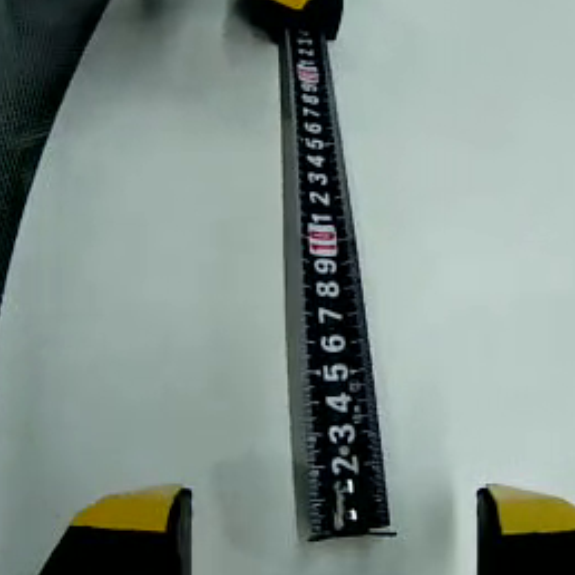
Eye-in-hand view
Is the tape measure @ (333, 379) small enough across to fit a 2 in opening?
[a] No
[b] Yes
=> b
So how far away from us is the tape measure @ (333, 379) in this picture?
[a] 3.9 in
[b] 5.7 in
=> b
